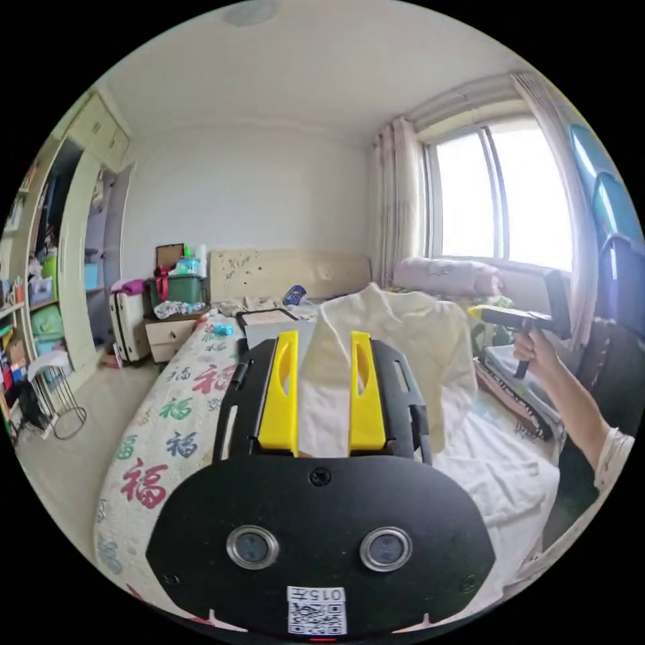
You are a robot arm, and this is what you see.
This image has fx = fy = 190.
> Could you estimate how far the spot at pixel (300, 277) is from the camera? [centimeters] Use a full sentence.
The camera sees the spot at pixel (300, 277) at a depth of 342.1 cm.
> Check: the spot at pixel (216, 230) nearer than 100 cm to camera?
No
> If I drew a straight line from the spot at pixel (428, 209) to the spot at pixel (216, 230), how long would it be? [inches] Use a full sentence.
The distance separating the spot at pixel (428, 209) and the spot at pixel (216, 230) is roughly 148.3 in.
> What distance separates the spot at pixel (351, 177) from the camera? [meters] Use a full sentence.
The spot at pixel (351, 177) lies at roughly 3.287 m from the camera.
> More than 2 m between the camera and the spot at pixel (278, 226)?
Yes
